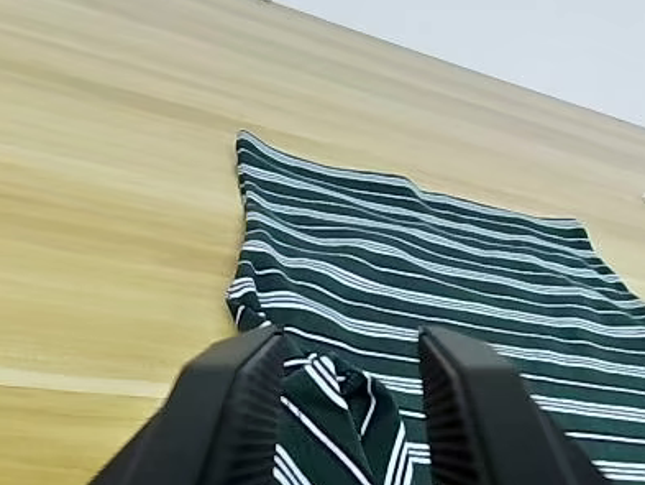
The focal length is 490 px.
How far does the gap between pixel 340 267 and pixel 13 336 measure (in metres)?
0.149

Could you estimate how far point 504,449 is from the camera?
59mm

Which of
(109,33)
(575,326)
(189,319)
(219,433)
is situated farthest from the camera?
(109,33)

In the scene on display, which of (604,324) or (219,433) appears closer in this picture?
(219,433)

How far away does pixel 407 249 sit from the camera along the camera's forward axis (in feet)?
0.997

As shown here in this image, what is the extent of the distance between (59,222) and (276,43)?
0.380 m

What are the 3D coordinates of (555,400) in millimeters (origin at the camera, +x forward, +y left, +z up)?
(237, -116, -78)

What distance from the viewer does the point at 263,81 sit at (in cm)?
46.4

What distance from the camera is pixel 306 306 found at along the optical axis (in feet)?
0.741

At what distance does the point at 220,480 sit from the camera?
2.29 inches

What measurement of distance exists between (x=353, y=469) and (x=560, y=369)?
15.7 cm

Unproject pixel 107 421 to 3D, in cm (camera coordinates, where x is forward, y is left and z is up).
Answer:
(16.1, 7.1, -5.9)

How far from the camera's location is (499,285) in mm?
309

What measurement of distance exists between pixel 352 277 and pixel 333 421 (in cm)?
10.4

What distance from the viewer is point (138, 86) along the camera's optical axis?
0.373m

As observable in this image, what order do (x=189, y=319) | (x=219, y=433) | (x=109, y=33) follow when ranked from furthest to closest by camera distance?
(x=109, y=33) → (x=189, y=319) → (x=219, y=433)

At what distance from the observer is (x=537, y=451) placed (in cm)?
5.9

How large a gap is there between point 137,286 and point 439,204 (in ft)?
0.783

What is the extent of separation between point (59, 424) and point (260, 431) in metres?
0.112

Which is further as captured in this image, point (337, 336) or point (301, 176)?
point (301, 176)

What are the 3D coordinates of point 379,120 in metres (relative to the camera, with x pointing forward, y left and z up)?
(0.489, -0.055, 0.115)

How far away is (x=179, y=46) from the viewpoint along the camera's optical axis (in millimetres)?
463

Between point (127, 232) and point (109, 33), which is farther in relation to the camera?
point (109, 33)
